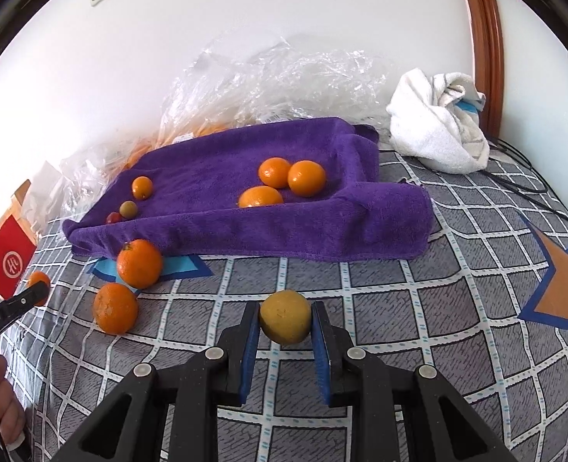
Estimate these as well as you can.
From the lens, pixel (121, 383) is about 0.051 meters away.
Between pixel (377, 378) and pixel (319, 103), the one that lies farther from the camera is pixel (319, 103).
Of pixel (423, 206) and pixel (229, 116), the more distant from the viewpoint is pixel (229, 116).
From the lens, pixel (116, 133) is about 0.462 meters away.
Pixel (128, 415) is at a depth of 0.040 meters.
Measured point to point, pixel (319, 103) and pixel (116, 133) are 0.500 meters apart.
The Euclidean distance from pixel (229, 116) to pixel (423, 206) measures 0.377 meters.
